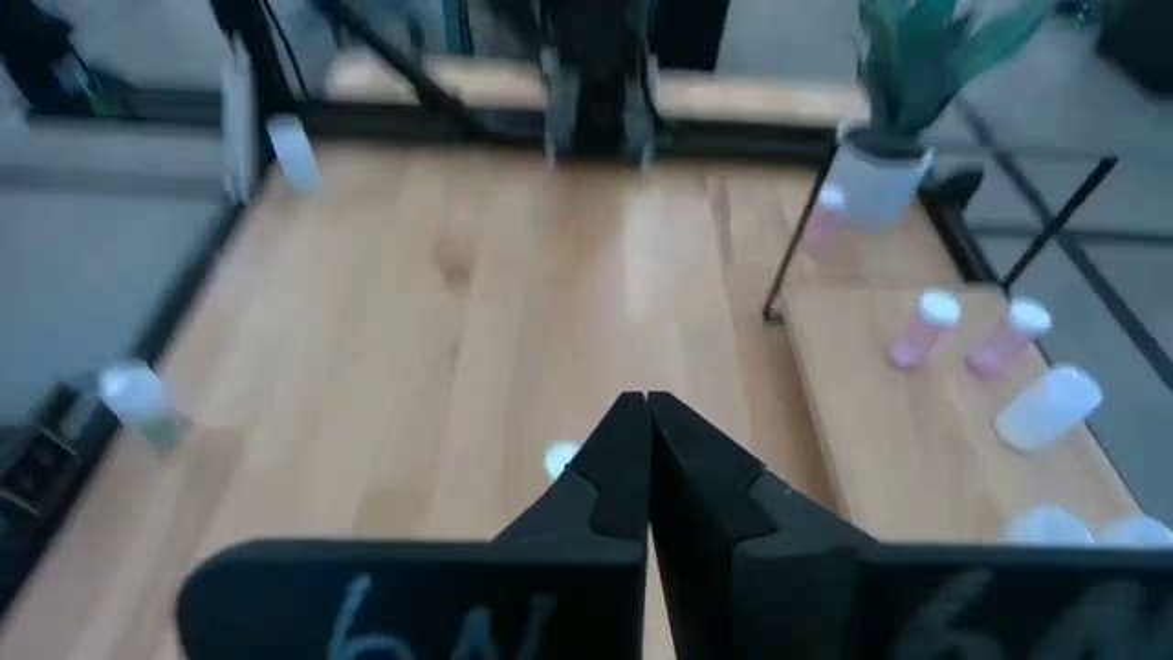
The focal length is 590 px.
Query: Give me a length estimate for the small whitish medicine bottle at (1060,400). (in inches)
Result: 2.6
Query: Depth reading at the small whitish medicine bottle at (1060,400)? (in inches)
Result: 14.6
